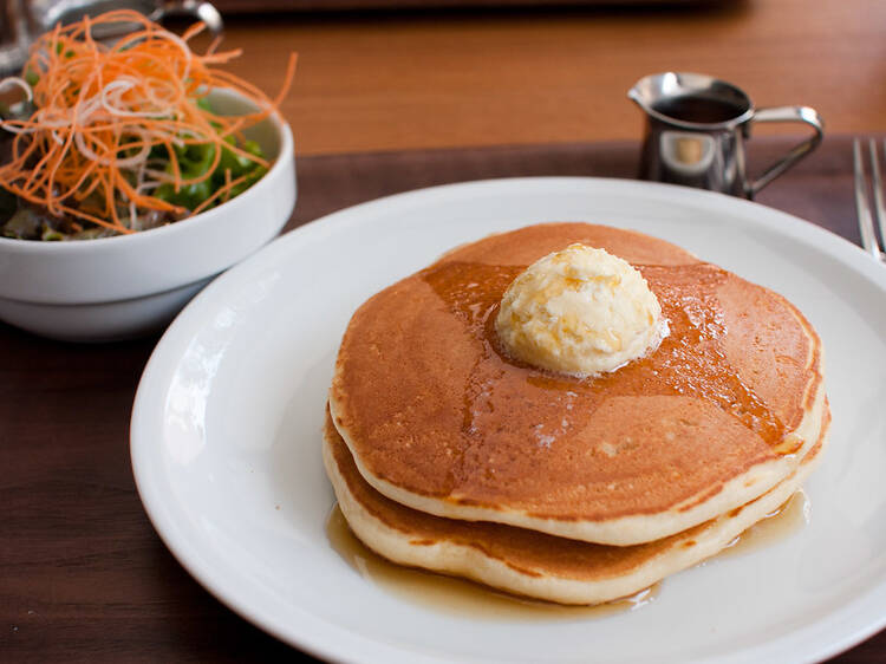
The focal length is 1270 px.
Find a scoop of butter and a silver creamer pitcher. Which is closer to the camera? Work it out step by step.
Scoop of butter: pixel (579, 313), depth ~ 36.5 cm
Silver creamer pitcher: pixel (708, 134), depth ~ 49.1 cm
Comparison: 36.5 < 49.1
Closer to the camera: scoop of butter
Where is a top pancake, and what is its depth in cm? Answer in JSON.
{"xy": [578, 425], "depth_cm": 35.5}
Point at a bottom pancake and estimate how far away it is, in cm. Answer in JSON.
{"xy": [535, 549], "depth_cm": 34.4}
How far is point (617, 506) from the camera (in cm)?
33.7
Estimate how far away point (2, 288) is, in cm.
42.7
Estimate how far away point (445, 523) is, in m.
0.351
